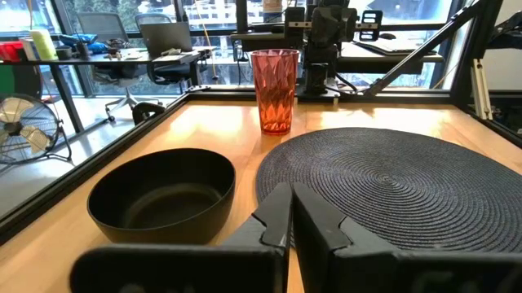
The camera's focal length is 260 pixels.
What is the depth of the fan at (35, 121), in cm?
196.5
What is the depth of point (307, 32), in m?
0.62
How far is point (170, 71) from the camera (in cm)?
240.6
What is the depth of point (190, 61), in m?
1.93
